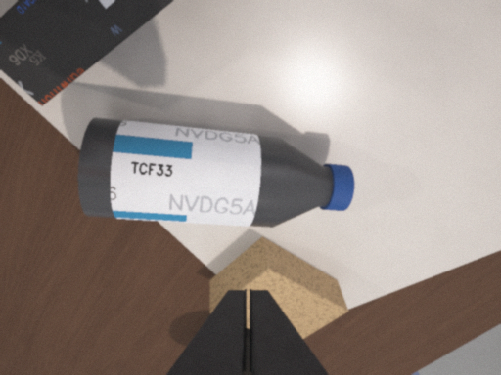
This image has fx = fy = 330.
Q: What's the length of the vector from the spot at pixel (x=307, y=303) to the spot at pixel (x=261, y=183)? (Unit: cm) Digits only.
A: 15.0
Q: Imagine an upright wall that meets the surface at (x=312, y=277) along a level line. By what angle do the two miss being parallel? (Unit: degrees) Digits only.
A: 0
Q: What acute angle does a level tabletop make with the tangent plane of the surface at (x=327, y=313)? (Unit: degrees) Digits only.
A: 0
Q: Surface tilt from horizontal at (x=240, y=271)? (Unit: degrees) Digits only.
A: 90
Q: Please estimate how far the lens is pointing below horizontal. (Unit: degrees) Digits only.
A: 52
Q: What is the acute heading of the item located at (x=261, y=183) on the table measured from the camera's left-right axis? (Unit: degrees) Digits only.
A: 10
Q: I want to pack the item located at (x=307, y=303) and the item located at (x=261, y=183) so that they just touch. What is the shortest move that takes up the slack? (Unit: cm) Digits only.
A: 4.8
